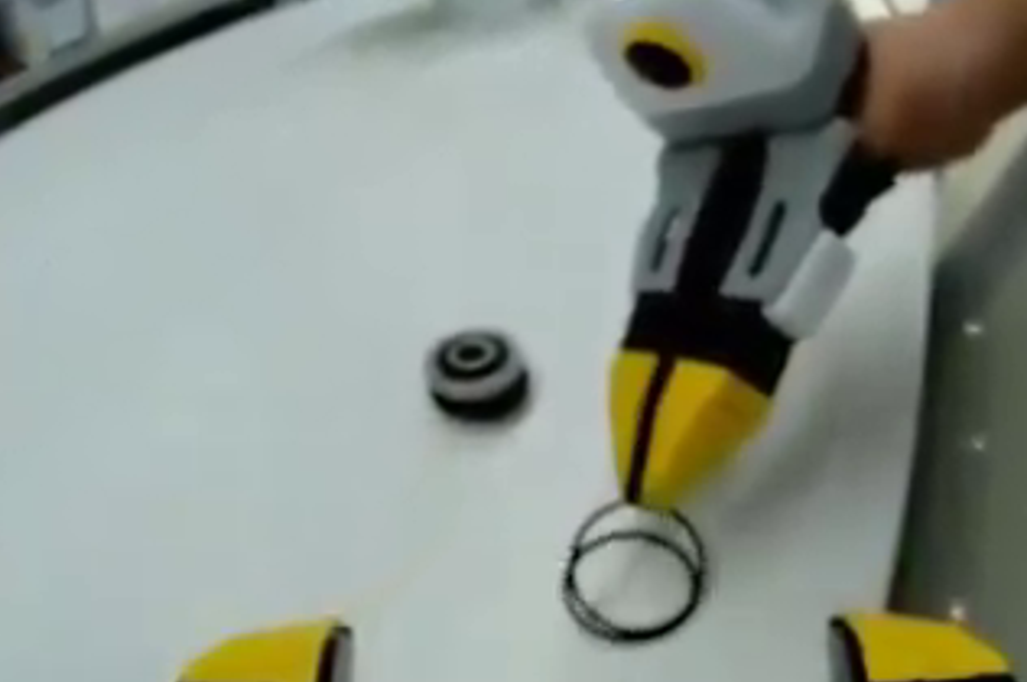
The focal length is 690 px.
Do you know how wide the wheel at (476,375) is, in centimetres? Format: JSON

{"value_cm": 4.1}

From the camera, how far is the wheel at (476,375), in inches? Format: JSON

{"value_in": 10.7}

